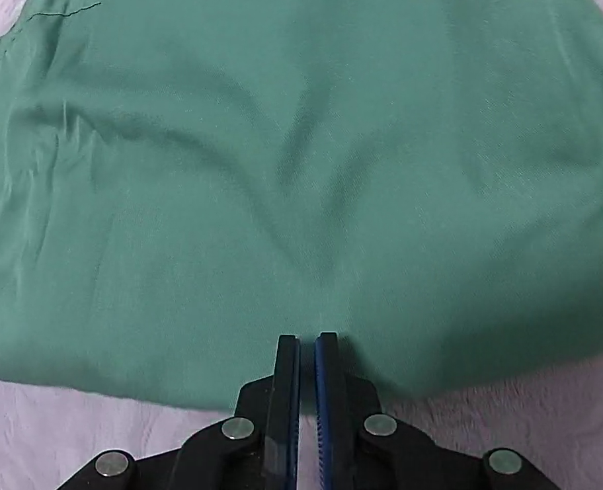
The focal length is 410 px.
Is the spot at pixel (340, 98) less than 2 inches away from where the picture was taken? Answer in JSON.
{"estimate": false}
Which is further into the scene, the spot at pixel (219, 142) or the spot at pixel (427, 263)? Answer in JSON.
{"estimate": "spot at pixel (219, 142)"}
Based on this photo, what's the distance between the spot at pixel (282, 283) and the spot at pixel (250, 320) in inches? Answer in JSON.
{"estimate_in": 0.7}
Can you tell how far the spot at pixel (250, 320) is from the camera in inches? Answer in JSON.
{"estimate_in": 5.4}
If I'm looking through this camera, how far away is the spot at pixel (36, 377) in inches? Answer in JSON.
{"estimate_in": 7.4}
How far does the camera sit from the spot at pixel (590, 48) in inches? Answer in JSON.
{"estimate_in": 4.1}
